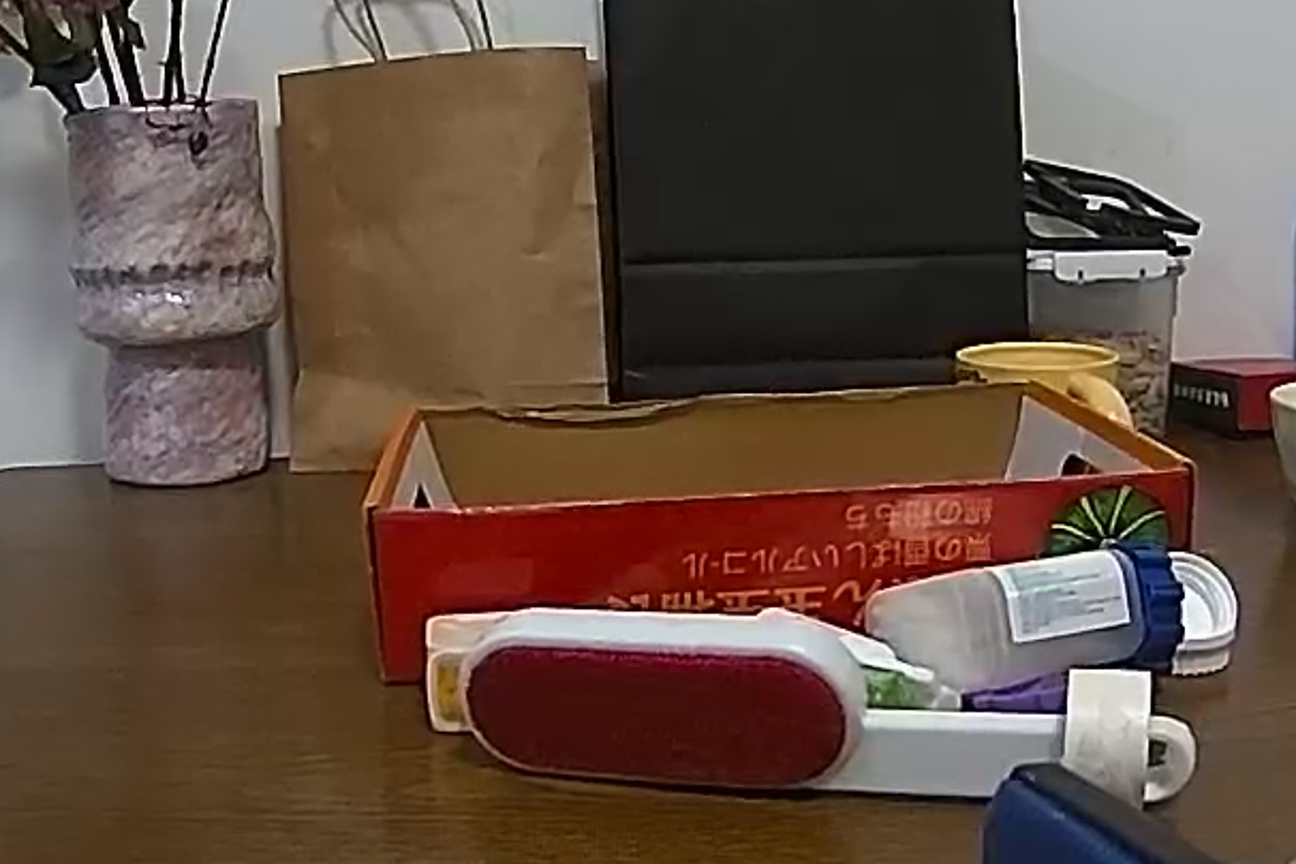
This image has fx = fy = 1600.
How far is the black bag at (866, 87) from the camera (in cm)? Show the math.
True size: about 25.6 cm
Edges: (609, 99), (1019, 80)
Size in pixels = sqrt((1019 - 609)^2 + (99 - 80)^2) = 410 px
Distance = focal length * true size / size in pixels = 1600 * 25.6 / 410 = 99.9 cm
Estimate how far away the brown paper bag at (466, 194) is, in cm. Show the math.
True size: about 20.7 cm
Edges: (282, 202), (594, 189)
Size in pixels = sqrt((594 - 282)^2 + (202 - 189)^2) = 312 px
Distance = focal length * true size / size in pixels = 1600 * 20.7 / 312 = 106.2 cm
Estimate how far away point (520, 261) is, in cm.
100.9
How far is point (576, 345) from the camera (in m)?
1.001
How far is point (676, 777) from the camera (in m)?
0.501
